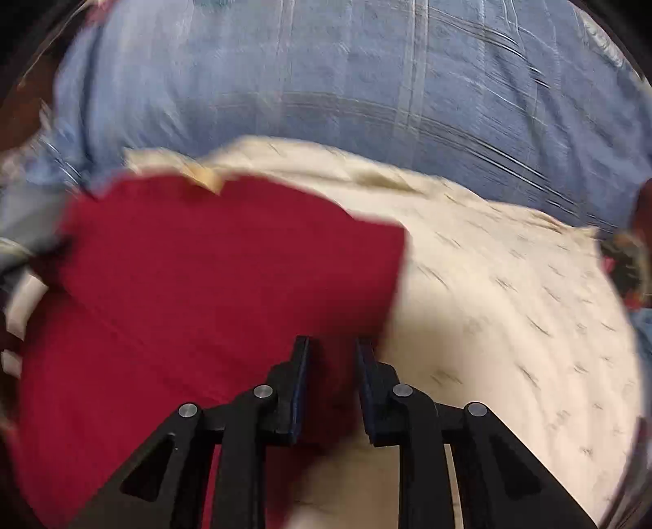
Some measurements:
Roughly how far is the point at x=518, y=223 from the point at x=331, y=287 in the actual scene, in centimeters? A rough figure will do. Close to 27 cm.
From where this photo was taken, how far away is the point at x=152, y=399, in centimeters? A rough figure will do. It's roughly 10 cm from the lens.
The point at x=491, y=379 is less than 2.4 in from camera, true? no
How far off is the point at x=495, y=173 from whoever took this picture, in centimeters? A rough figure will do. Looks like 24 cm.
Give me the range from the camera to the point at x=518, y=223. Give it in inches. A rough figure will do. Somewhere near 10 in.
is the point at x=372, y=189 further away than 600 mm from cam no
